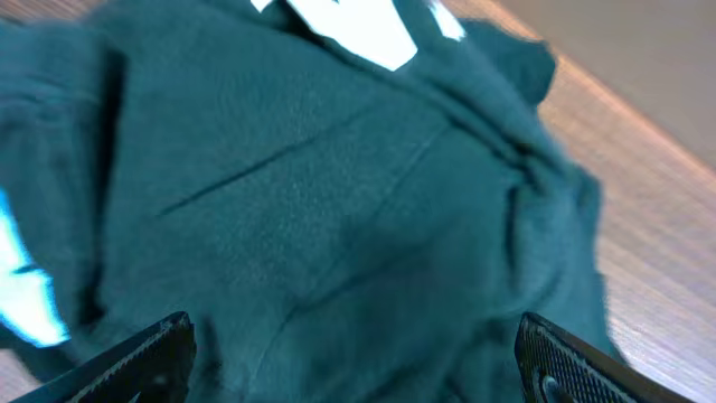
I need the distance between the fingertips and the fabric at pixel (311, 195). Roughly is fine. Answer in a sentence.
The separation between the fingertips and the fabric at pixel (311, 195) measures 11 centimetres.

